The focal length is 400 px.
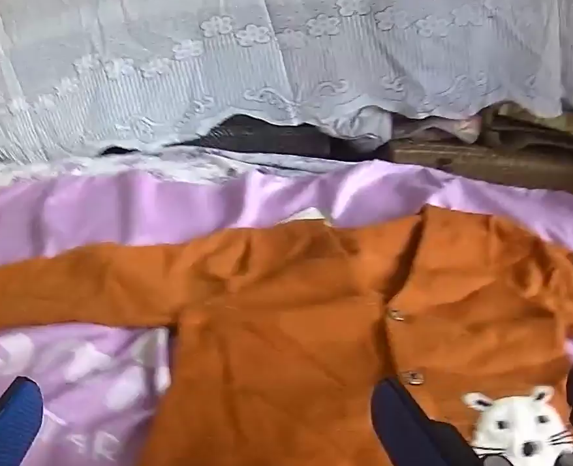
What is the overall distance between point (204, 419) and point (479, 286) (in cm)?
25.6

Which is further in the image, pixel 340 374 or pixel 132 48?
pixel 132 48

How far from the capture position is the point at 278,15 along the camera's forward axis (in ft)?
1.837

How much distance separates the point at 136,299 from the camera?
0.304 meters

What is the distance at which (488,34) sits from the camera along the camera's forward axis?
1.641 ft

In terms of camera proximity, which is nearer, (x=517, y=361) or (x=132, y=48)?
(x=517, y=361)

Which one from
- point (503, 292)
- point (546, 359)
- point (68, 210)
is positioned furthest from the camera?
point (68, 210)

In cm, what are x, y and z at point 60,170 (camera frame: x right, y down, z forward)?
(-33.8, -10.2, 53.6)

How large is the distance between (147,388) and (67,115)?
58.2 cm

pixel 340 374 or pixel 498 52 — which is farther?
pixel 498 52

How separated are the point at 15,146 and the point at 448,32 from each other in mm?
790

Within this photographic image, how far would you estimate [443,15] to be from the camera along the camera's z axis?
505 mm

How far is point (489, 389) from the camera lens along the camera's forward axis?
0.229 meters

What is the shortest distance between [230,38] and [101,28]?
217 millimetres

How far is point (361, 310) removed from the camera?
297 mm

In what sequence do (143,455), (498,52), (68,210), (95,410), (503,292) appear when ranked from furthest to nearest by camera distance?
1. (498,52)
2. (68,210)
3. (503,292)
4. (95,410)
5. (143,455)

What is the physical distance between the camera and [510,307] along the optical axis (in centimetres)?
30.3

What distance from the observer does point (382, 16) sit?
52.8 cm

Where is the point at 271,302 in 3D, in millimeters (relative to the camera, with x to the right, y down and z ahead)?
(-11, 54, 308)

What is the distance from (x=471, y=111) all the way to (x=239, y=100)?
0.374 meters

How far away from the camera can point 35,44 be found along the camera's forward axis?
1.815 ft

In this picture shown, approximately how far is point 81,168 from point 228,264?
0.333 meters

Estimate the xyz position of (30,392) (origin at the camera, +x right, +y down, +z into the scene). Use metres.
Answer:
(-0.067, 0.042, 0.085)
